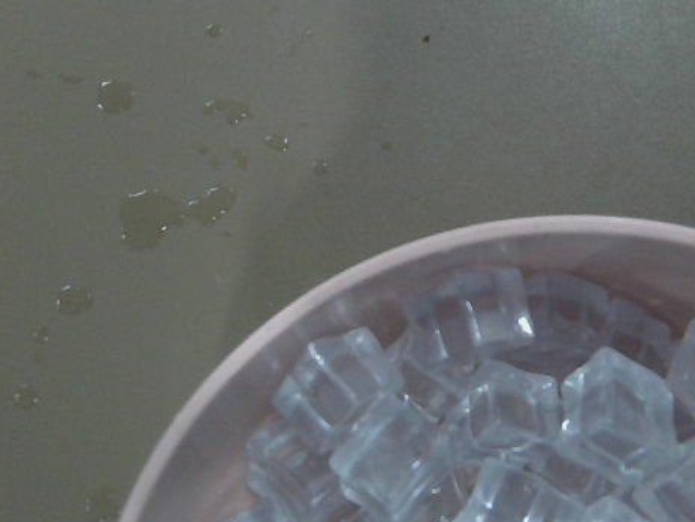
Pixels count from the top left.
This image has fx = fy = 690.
> Give me the range from the camera to the spot at pixel (404,311). Roughly is fine.
227 mm
> Checking: how far is the spot at pixel (534,90) from my camera right now? Roughly is fine.
243 mm
> Figure out whether the spot at pixel (103,80) or the spot at pixel (597,310) is nearer the camera.
the spot at pixel (597,310)
> what is distance of the spot at pixel (485,380) to the camera
Roughly is fine.
204 mm
> I want to know how far the spot at pixel (658,305) is from the camera. Roughly is fine.
218 mm
